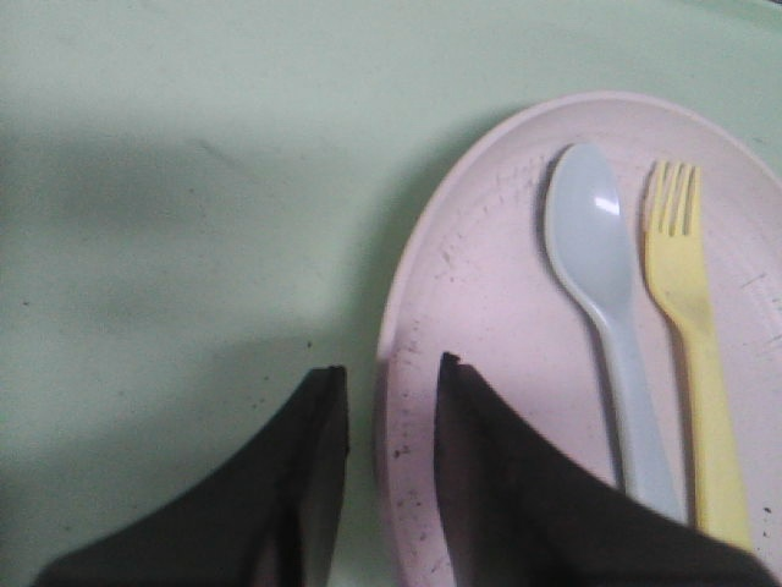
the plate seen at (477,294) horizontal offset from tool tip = right by 2.5 cm
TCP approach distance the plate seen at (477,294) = 5.8 cm
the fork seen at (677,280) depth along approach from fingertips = 9.2 cm
